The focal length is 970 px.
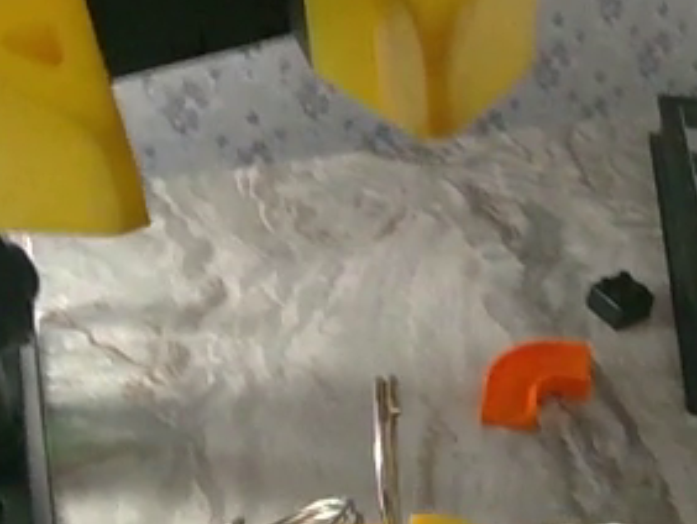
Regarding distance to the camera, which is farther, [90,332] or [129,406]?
[90,332]

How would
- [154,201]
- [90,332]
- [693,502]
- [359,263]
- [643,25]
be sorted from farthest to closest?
[643,25] > [154,201] > [359,263] > [90,332] > [693,502]

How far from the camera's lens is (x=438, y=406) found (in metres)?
0.582

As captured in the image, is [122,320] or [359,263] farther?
[359,263]

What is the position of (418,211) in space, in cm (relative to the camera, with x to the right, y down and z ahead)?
(5.5, -4.0, 75.1)

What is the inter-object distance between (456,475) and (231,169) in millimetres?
353

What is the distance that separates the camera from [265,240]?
0.712 meters

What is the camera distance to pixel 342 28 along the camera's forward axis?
0.432 ft

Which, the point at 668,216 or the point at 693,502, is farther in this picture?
the point at 668,216

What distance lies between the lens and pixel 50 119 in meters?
0.093

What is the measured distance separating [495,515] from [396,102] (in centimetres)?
43.6

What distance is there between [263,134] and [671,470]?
45.9cm

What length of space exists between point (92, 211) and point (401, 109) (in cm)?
3.8

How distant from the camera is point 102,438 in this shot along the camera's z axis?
554mm

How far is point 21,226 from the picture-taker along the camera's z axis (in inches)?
4.12

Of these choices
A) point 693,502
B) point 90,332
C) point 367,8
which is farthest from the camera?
point 90,332

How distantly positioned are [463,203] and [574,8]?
25.2cm

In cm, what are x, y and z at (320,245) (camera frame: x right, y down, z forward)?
(-2.0, -1.2, 71.1)

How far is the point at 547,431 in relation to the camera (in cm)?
56.7

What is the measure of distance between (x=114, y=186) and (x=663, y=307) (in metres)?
0.616

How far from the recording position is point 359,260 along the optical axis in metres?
0.695

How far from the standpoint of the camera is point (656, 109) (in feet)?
2.949

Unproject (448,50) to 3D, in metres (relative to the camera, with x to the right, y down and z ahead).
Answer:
(0.010, -0.022, 0.100)
